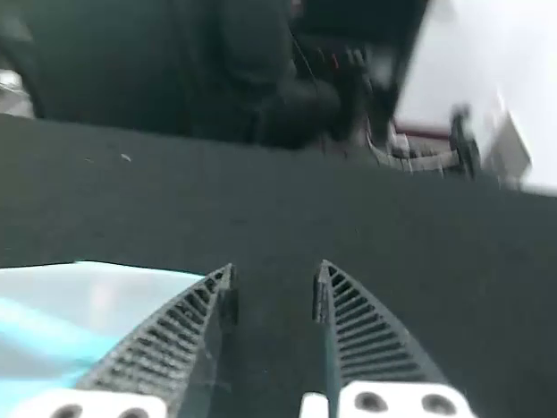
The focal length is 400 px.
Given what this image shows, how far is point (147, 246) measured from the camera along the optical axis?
35.5cm

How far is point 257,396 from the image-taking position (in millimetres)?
274

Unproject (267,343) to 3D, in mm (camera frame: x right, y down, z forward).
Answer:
(-8, 99, 299)

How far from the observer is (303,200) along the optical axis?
395mm

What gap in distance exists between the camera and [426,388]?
7.8cm

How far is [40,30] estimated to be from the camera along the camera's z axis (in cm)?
56.3

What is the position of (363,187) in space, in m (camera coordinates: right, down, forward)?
(0.085, -0.022, 0.408)

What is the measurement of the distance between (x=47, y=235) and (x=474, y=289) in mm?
368

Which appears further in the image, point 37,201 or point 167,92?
point 167,92

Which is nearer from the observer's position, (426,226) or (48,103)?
(426,226)

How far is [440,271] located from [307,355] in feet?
0.445

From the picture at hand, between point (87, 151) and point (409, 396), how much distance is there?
1.463 feet

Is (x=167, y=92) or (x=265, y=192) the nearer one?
(x=265, y=192)

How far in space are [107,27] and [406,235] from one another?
0.481 metres

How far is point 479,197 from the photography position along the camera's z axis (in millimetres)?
401

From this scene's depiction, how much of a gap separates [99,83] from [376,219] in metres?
0.479

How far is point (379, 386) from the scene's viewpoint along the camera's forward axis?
0.078 metres

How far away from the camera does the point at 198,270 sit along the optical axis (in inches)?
13.35

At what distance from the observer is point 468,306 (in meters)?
0.321

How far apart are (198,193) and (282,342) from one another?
6.77 inches

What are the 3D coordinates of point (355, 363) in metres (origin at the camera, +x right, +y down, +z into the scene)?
(0.017, 0.034, 0.090)
